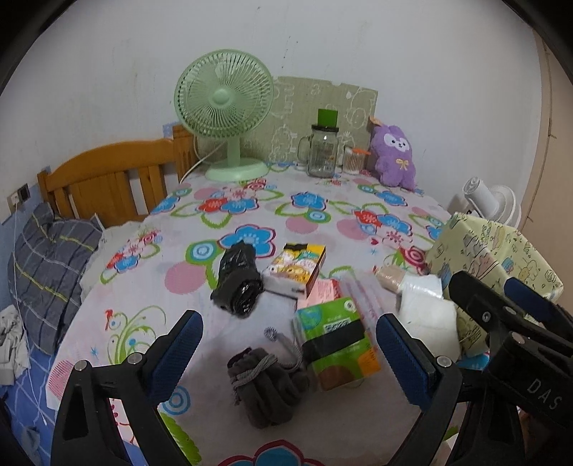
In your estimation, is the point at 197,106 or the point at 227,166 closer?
the point at 197,106

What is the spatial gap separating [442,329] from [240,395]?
19.6cm

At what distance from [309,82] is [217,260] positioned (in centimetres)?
58.4

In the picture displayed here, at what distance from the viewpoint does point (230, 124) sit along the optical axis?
0.403 m

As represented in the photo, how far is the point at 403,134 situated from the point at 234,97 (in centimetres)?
53.7

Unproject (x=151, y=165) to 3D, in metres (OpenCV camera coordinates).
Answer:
(-0.463, -0.285, 0.598)

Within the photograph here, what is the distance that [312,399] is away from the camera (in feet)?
0.488

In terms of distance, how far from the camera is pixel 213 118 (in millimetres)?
381

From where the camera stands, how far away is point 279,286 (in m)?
0.228

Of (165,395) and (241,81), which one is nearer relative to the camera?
(165,395)

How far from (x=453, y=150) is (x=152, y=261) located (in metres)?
1.001

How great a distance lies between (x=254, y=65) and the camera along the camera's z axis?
0.327 m

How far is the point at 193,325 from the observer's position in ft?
0.320

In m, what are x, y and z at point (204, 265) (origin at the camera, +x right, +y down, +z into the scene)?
(-0.109, 0.019, 0.271)

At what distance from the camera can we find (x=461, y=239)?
20.0cm

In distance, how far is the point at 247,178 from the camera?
524 mm

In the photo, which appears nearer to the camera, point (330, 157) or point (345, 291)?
point (345, 291)

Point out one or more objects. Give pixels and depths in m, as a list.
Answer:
- yellow snack box (299,269): 0.227 m
- white soft pack (428,315): 0.190 m
- green desk fan (224,111): 0.373 m
- black rolled bag (238,281): 0.192 m
- cotton-swab pot (353,161): 0.595 m
- green tissue pack (337,341): 0.162 m
